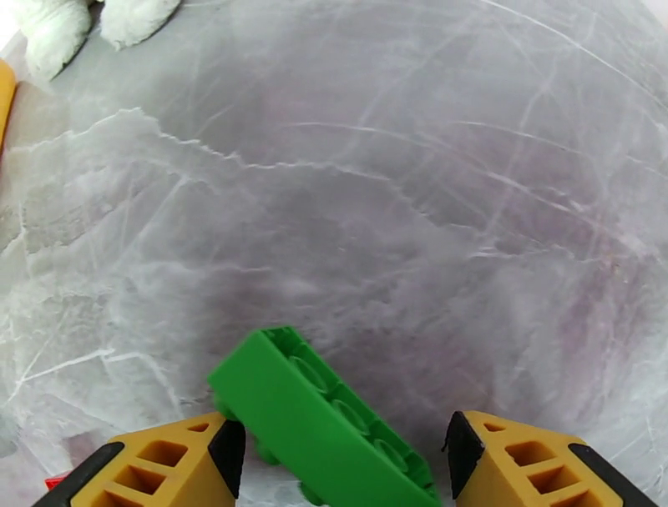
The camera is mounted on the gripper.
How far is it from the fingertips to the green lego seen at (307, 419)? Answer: About 1.0 in.
